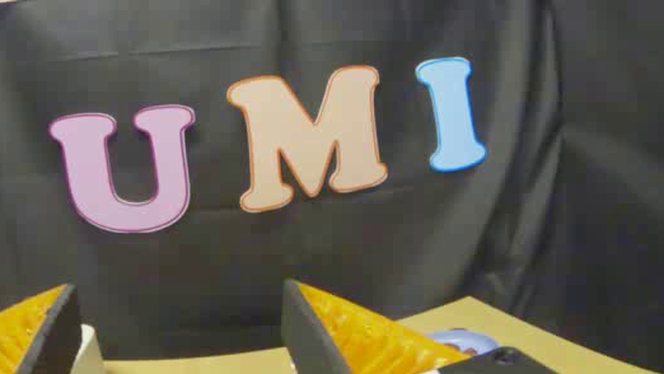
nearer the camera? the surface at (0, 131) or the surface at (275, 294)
It looks like the surface at (0, 131) is nearer.

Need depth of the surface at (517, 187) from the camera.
118.5 cm.

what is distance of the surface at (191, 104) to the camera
It's 82.3 cm away.

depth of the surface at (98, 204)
Somewhere near 77.6 cm.

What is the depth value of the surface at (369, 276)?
Depth: 102.6 cm.

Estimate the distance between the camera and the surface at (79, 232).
Roughly 76.6 cm.

